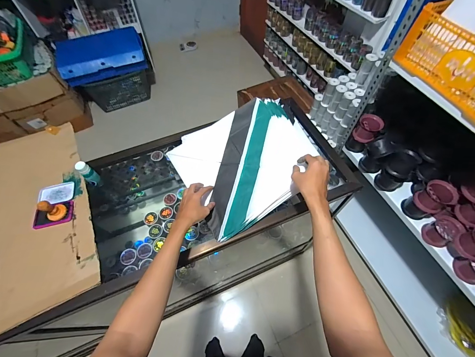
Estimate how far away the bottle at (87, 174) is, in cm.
66.1
